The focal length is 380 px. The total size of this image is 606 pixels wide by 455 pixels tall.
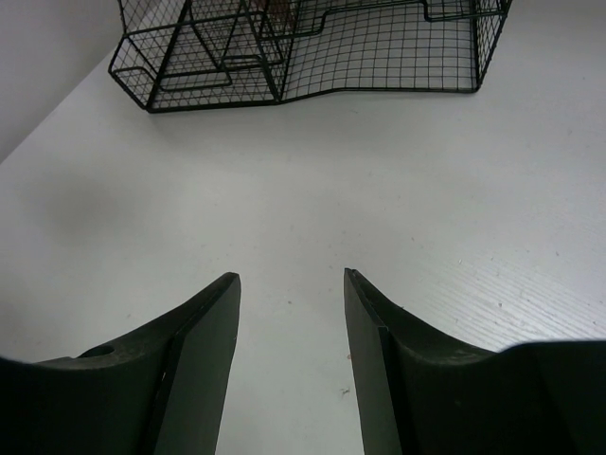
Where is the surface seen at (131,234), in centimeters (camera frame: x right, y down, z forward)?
(-19.0, 0.5, 40.7)

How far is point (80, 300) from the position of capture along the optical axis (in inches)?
15.23

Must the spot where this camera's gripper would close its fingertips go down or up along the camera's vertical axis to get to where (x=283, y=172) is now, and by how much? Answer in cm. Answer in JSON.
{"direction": "up", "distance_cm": 8.0}

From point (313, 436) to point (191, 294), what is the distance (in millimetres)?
169

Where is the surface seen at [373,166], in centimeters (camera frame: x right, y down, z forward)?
(6.8, -6.4, 37.3)

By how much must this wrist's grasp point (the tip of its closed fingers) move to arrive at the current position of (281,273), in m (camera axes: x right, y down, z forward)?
(-0.016, 0.021, 0.200)

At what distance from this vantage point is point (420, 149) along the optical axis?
36.9 cm

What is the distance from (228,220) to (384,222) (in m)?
0.157

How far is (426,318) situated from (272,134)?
0.831 ft

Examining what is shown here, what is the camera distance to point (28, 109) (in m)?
0.517

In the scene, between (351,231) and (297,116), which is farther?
(297,116)

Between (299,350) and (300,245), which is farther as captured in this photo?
(300,245)

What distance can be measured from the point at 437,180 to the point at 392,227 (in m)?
0.064

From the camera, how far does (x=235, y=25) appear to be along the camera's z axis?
50.7 cm

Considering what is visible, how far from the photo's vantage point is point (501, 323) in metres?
0.290

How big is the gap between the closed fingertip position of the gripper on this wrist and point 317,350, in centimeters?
18.4

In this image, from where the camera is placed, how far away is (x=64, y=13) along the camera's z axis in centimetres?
50.9

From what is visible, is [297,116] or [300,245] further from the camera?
[297,116]

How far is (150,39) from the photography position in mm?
542

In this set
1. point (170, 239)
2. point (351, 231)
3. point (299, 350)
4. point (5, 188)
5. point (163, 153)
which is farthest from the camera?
point (5, 188)

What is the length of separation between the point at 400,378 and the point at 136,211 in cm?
41.3

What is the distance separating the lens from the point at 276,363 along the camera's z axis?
0.316 m

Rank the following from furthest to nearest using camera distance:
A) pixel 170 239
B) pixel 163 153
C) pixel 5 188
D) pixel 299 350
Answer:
1. pixel 5 188
2. pixel 163 153
3. pixel 170 239
4. pixel 299 350

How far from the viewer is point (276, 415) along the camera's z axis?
0.299 metres

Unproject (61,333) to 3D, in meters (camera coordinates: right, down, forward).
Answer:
(-0.248, 0.104, 0.376)

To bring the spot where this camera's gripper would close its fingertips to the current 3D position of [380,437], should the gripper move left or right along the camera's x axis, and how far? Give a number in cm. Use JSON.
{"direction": "right", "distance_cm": 2.1}

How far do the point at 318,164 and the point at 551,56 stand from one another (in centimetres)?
26.2
